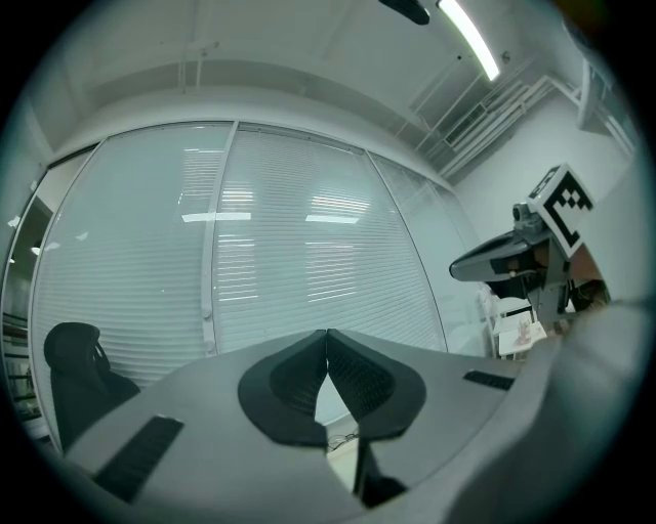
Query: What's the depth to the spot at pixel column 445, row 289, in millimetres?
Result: 942 millimetres
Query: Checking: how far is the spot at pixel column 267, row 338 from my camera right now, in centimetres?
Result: 43.6 centimetres
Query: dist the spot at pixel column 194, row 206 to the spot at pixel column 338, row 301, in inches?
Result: 27.0 inches
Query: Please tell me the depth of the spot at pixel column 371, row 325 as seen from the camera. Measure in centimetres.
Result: 60.2 centimetres
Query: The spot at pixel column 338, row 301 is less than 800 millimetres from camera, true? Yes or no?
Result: Yes
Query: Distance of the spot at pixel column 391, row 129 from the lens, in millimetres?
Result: 1945 millimetres
